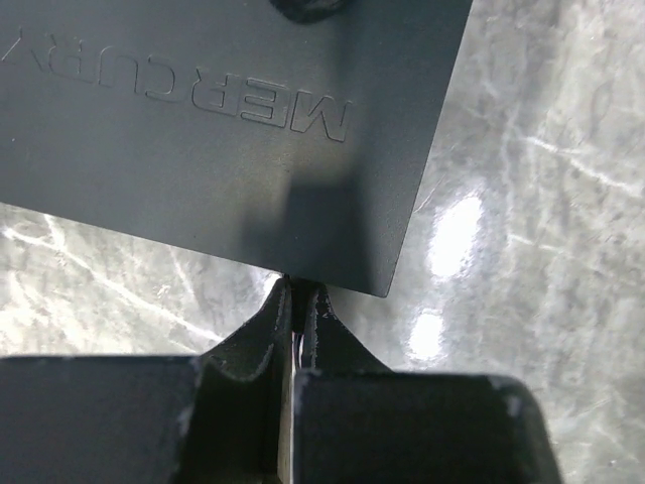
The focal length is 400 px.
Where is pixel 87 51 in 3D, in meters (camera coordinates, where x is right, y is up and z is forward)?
(-0.068, 0.056, 0.113)

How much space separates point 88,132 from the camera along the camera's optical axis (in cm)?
11.9

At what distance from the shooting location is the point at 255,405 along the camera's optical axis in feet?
0.156

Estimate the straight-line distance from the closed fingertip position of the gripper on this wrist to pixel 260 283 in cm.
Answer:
1.9

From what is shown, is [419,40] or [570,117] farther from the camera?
[570,117]

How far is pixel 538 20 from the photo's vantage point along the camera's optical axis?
0.405 ft

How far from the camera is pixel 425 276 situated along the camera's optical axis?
0.148m

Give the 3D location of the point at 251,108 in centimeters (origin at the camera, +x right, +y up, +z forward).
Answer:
(-2.0, 3.9, 11.3)

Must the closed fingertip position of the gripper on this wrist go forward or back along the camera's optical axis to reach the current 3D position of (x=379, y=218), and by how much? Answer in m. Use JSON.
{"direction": "back", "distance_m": 0.032}

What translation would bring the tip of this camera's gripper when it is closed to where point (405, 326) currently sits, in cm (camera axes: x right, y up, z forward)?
(3.9, -1.4, 0.4)

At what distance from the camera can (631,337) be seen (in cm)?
14.7

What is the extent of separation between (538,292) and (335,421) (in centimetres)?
14.1

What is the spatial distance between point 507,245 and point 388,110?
0.070m

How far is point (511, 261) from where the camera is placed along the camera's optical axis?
5.65 inches

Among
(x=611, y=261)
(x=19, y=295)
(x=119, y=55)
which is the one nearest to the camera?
(x=119, y=55)

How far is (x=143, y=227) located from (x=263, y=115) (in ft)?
0.172

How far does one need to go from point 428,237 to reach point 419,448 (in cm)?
12.1

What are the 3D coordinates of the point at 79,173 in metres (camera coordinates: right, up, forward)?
(-0.076, 0.022, 0.123)

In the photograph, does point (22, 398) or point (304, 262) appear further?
point (304, 262)

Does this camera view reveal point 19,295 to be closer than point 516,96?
No

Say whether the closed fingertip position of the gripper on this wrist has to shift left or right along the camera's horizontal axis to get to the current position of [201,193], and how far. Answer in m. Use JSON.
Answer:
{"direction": "left", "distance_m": 0.031}

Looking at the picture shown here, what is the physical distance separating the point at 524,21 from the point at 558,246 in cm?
7.6

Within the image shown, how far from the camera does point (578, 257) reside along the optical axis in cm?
14.1

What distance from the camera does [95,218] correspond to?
0.126 meters

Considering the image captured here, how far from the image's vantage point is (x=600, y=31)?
0.123m

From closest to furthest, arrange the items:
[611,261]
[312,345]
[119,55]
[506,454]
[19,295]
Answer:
[506,454]
[312,345]
[119,55]
[611,261]
[19,295]

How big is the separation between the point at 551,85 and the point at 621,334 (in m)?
0.096
